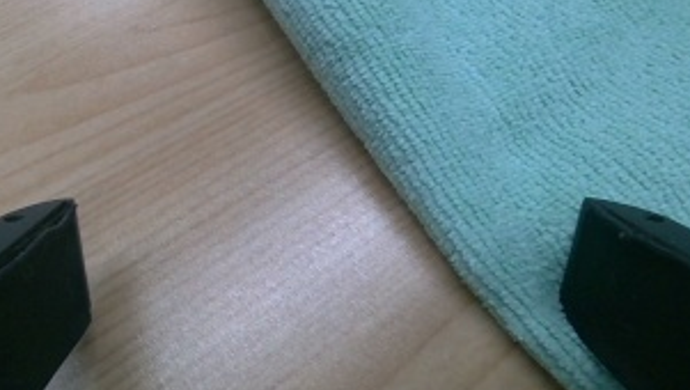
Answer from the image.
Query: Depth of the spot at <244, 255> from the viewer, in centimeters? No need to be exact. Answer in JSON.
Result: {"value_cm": 10}
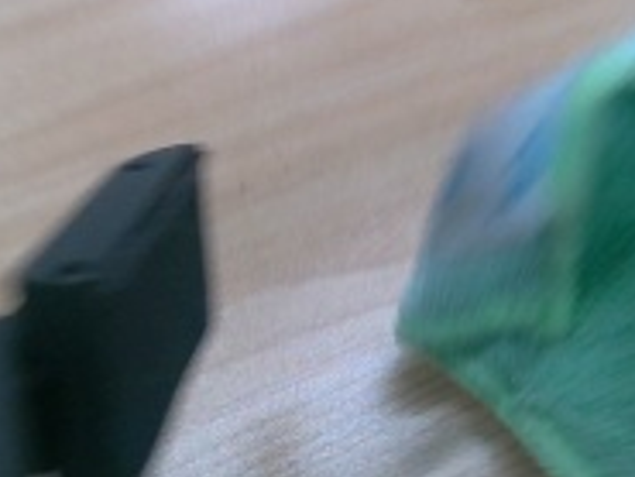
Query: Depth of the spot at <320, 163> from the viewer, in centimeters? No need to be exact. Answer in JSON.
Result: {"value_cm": 19}
